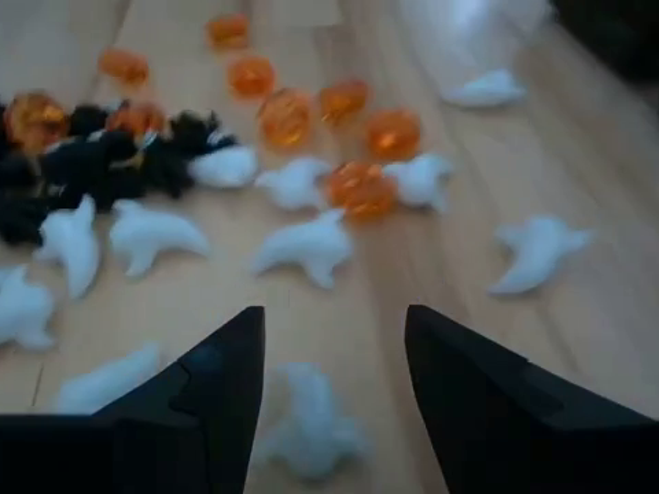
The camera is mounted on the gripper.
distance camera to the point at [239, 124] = 7.7 inches
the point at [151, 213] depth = 5.7 inches
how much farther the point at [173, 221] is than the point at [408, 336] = 1.5 inches
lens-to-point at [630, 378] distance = 5.0 inches
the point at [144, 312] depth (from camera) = 5.2 inches
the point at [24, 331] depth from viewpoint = 4.8 inches
